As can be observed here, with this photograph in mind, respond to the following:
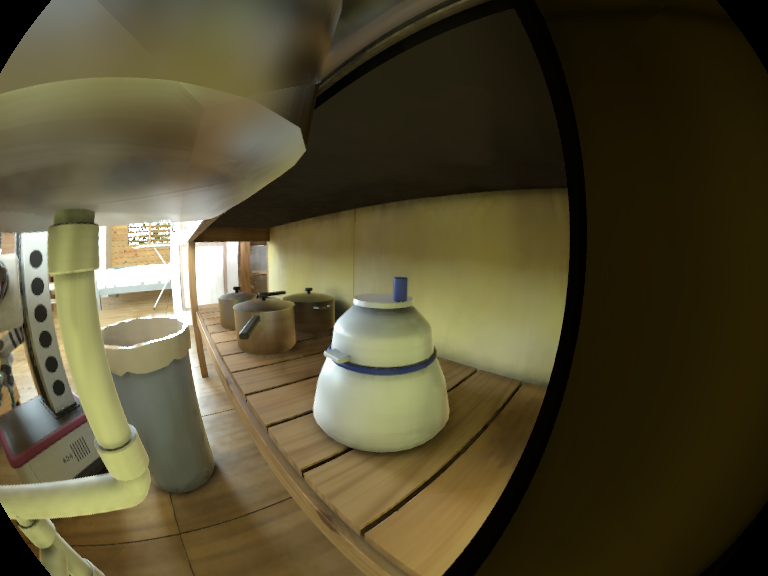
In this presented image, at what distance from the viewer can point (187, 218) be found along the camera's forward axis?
22.9 cm

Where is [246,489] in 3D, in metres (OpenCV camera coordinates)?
(-0.428, 0.627, 0.578)

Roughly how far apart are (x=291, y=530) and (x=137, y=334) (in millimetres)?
763

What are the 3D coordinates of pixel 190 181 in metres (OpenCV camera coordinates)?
(-0.106, -0.058, 0.110)

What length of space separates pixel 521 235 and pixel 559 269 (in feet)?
0.382

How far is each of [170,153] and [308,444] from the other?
40.4 centimetres

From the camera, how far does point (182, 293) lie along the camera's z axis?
6.910 feet

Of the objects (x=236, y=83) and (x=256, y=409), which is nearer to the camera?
(x=236, y=83)

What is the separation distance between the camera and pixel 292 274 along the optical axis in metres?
1.362

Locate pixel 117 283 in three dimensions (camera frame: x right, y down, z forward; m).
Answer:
(-3.845, -0.065, 2.441)

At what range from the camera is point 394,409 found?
340 millimetres

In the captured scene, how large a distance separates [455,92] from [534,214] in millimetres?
408

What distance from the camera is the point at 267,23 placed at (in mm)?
63

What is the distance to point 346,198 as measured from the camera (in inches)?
29.36

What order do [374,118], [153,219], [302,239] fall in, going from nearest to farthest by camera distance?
[153,219], [374,118], [302,239]

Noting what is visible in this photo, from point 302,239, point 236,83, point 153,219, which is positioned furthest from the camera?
point 302,239

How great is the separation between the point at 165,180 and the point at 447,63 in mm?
217

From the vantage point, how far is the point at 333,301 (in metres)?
0.991

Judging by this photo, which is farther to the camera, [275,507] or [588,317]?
[275,507]

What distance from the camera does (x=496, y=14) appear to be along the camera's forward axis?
0.092 meters

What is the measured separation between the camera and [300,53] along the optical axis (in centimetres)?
8.6

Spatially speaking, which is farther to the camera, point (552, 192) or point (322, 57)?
point (552, 192)

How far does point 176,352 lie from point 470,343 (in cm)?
76.5
